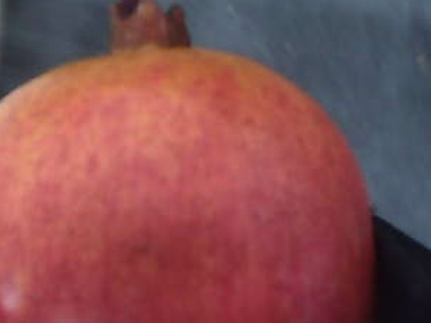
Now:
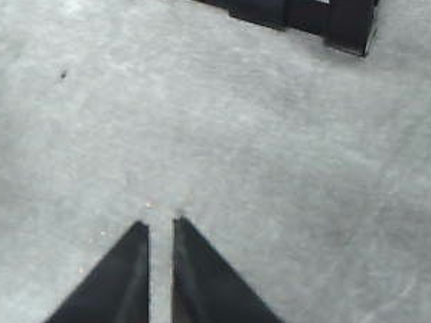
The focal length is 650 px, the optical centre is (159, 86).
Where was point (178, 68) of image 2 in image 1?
out of view
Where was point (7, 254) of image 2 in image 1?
hidden
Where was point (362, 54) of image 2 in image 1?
out of view
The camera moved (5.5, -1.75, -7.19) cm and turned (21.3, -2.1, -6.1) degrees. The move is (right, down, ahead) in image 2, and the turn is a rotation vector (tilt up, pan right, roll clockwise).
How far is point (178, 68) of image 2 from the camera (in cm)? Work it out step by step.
In image 1: out of view, so can't triangulate
Estimated depth ≈ 26.2 cm
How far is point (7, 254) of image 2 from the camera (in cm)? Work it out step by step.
In image 1: hidden, so can't triangulate
Estimated depth ≈ 24.6 cm
